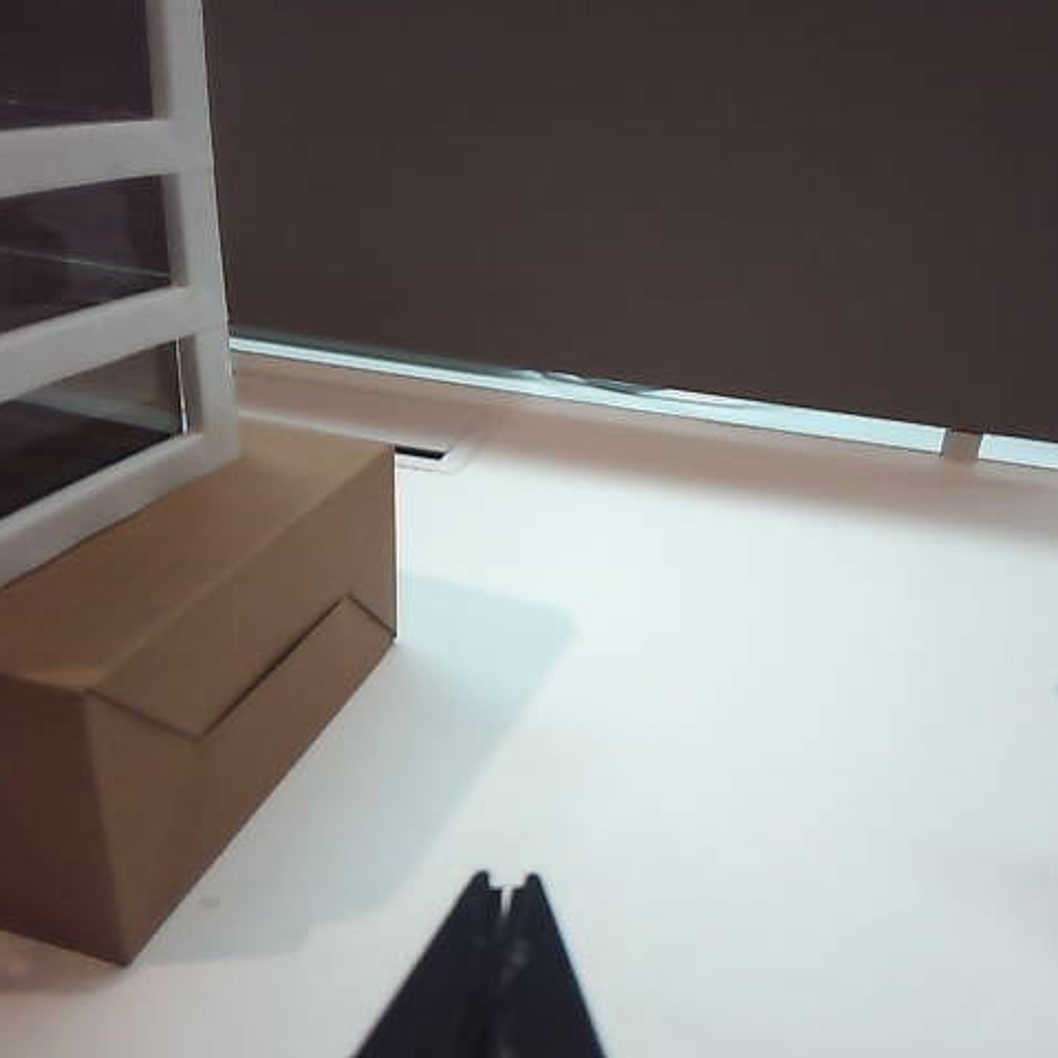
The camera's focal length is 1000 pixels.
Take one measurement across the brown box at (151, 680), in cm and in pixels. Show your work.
Actual span ≈ 10.4 cm
Endpoints: (27, 578), (275, 783)
Span in pixels = √((275 − 27)² + (783 − 578)²) = 322 px
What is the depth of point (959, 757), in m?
0.388
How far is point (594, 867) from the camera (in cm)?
32.2
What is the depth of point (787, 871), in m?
0.327
